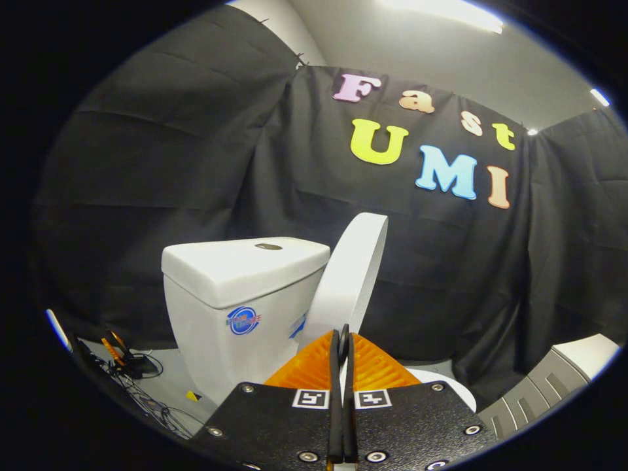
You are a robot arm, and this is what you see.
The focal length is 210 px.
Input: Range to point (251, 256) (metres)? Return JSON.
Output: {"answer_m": 0.25}
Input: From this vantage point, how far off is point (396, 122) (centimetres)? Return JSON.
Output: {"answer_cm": 106}
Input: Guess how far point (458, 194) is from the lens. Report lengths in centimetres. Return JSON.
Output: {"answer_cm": 94}
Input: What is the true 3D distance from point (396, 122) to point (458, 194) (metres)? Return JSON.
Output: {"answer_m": 0.63}
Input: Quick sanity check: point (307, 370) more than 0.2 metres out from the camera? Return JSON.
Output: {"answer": false}
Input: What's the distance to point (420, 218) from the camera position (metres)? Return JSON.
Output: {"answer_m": 0.97}
